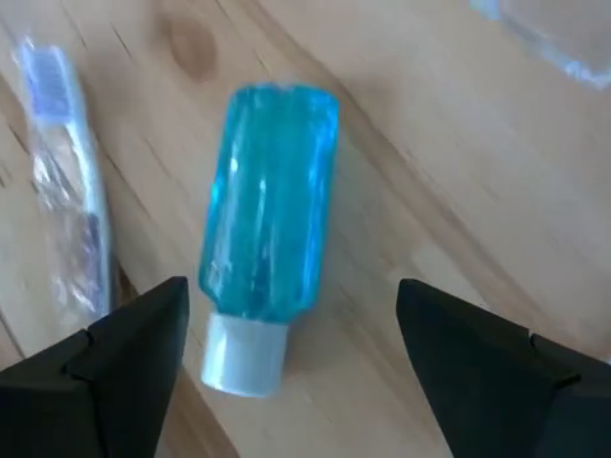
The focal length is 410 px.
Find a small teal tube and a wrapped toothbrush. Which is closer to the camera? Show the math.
Small teal tube: at (269, 204), depth ≈ 11.3 cm
Wrapped toothbrush: at (65, 216), depth ≈ 14.7 cm
Compare the depths: 11.3 < 14.7
Closer to the camera: small teal tube
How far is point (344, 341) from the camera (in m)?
0.130
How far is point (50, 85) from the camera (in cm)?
15.2
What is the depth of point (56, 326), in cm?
14.1
